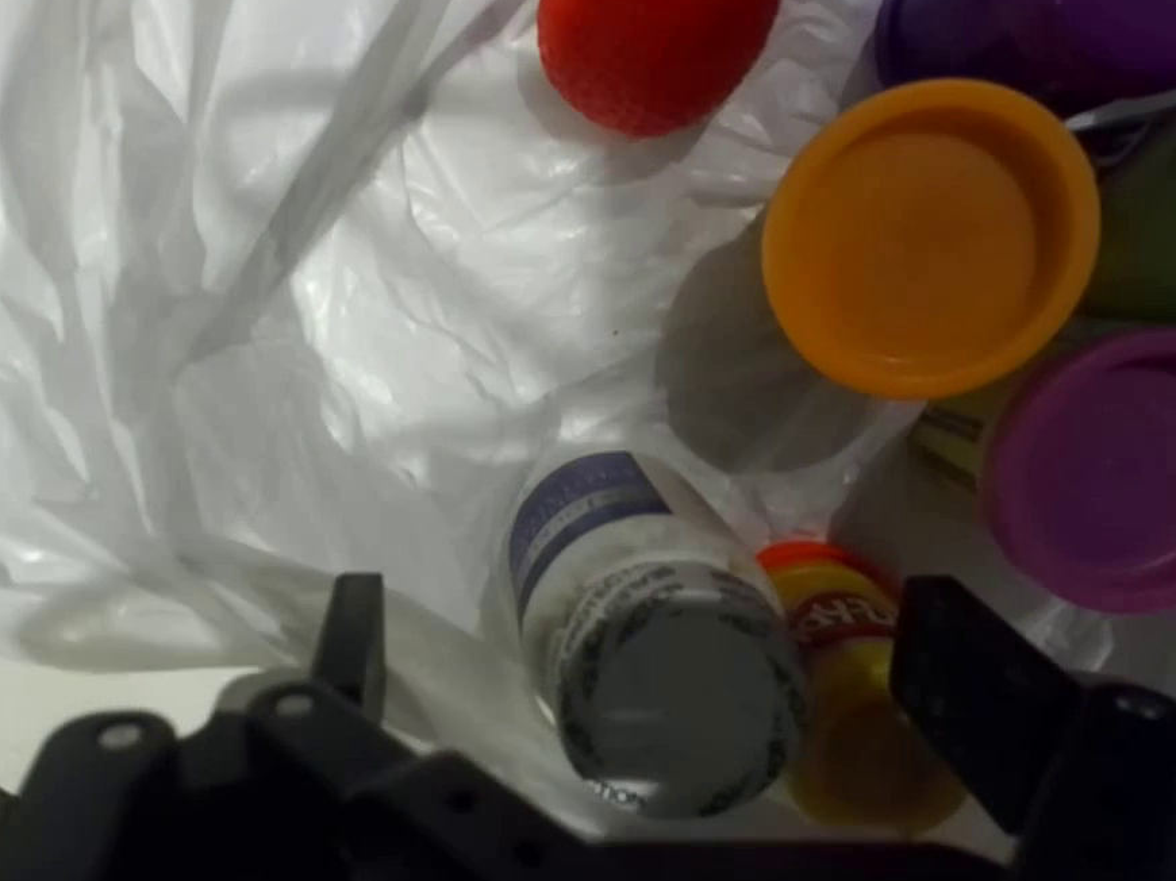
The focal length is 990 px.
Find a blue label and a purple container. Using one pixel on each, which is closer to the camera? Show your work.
Blue label: pixel (599, 491), depth ≈ 18.5 cm
Purple container: pixel (1086, 45), depth ≈ 15.2 cm
Depths: 15.2 < 18.5
Answer: purple container
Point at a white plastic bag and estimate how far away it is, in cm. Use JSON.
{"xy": [360, 281], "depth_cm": 21.5}
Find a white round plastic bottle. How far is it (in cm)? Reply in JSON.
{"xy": [653, 635], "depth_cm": 14.8}
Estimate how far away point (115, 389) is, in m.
0.162
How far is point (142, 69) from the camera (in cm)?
17.0
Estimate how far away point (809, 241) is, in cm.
16.4
